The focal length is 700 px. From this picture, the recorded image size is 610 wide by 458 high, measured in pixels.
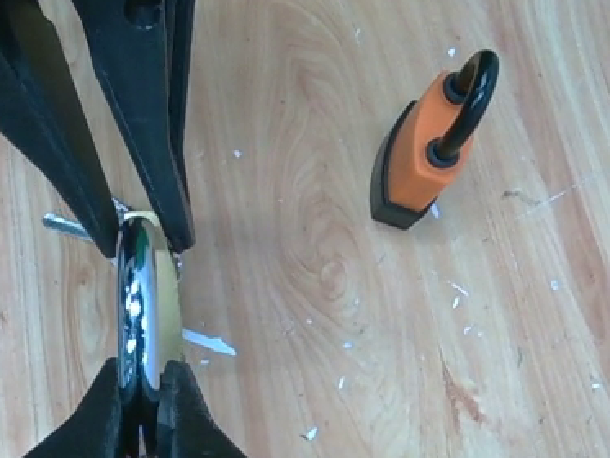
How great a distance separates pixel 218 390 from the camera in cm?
24.5

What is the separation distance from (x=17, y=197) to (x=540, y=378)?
8.10 inches

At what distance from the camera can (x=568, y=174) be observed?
0.30 meters

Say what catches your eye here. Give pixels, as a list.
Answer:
- shackle (143, 298)

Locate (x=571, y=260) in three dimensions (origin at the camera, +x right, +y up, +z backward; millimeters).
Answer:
(101, -13, -292)

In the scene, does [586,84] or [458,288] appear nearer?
[458,288]

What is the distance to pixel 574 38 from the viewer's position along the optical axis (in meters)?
0.33

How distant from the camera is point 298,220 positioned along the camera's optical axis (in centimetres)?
27.3

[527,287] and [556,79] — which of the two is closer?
[527,287]

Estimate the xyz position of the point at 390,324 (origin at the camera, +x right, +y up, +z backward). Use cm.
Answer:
(3.0, -3.6, -26.7)

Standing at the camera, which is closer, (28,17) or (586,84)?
(28,17)

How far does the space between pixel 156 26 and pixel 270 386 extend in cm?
14.1

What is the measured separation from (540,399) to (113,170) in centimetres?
18.0

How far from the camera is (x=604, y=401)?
276 mm

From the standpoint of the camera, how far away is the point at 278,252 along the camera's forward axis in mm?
267

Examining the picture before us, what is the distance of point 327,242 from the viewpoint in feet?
0.90

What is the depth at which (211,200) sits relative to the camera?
0.879 feet

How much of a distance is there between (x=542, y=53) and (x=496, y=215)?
0.258 feet
